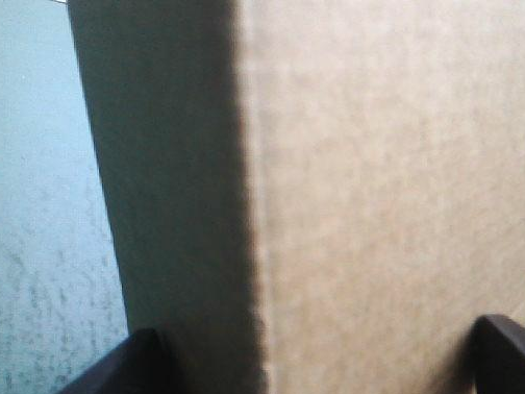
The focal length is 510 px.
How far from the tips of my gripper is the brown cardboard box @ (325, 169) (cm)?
6.2 centimeters

